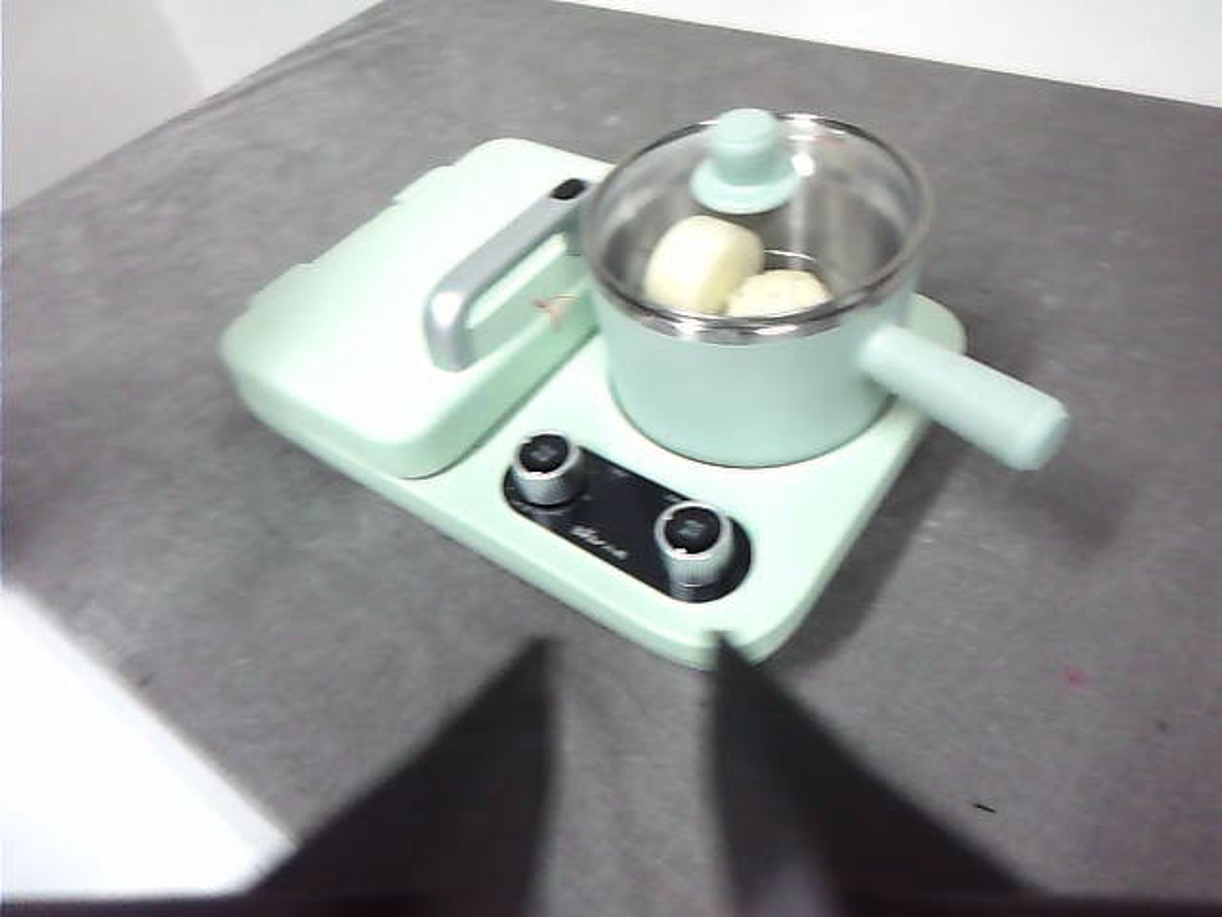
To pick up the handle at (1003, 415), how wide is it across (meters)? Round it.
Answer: 0.03
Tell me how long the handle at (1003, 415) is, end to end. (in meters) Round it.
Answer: 0.09
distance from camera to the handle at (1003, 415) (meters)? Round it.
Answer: 0.33
